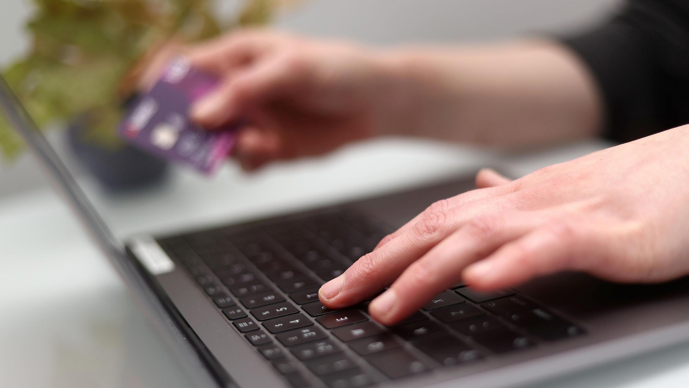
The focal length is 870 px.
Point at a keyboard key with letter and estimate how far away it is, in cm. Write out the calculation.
Location: (341, 318)
Endpoints: (318, 321), (368, 318)
Size in pixels = √((368 - 318)² + (321 - 318)²) = 50 px
Actual size ≈ 1.7 cm
Distance = focal length · actual size / size in pixels = 870 · 1.7 / 50 = 29.6 cm
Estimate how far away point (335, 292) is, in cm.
29.8
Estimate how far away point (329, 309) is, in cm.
30.0
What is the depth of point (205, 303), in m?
0.311
